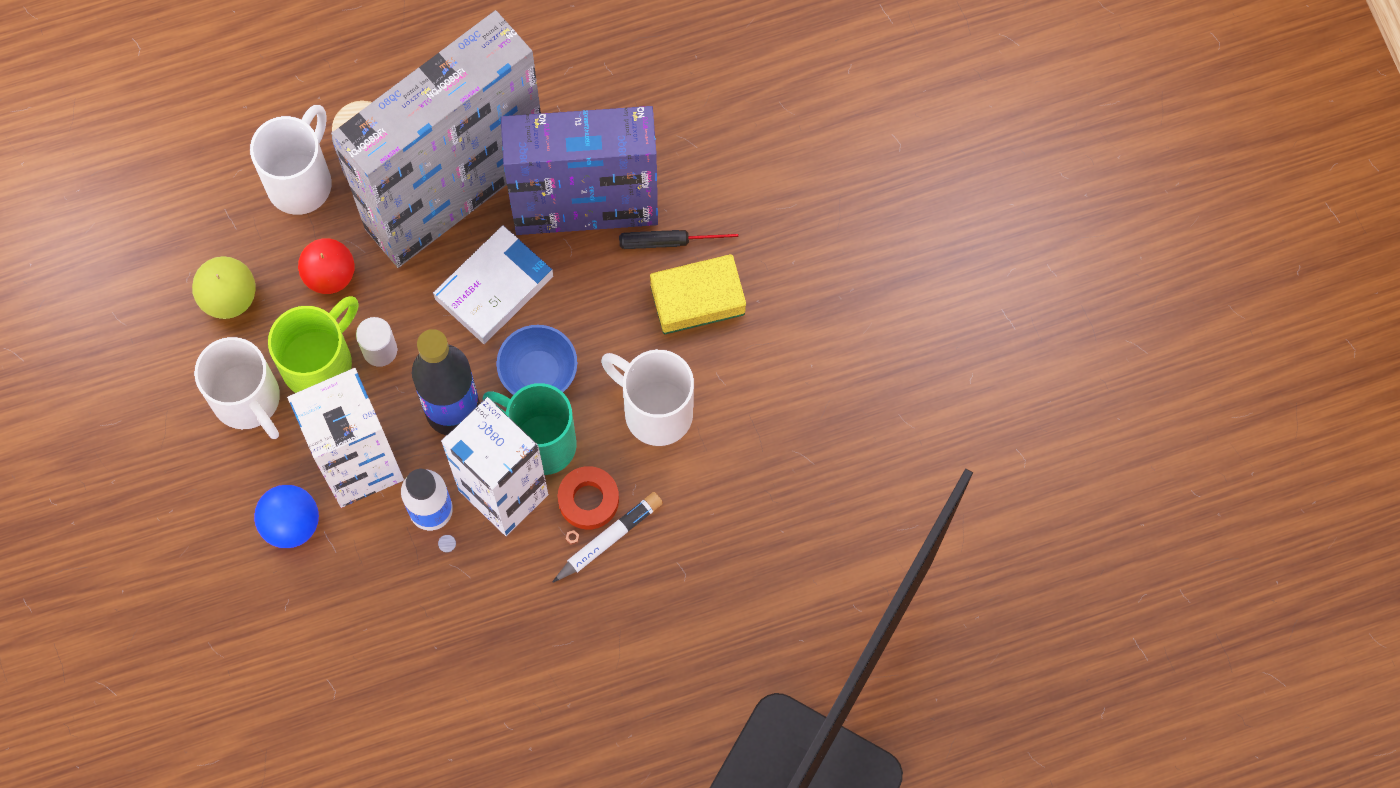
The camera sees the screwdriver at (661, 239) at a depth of 2.67 m.
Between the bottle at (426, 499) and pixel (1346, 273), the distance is 1.04 m.
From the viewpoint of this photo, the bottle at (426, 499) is 2.50 m away.
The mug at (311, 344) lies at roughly 2.64 m from the camera.
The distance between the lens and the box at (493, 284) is 2.64 m.
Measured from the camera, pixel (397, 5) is 2.76 m away.
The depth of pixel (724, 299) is 2.63 m.
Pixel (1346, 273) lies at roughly 2.68 m from the camera.
